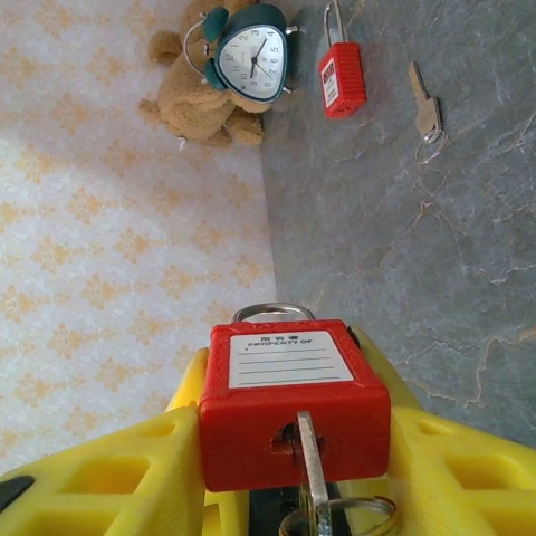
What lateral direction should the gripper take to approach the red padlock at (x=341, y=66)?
Right
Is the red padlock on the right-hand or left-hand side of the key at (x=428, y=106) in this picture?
Left
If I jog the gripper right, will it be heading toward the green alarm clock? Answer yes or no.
No
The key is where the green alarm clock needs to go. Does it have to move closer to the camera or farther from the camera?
Closer
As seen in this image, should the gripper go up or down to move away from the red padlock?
Down
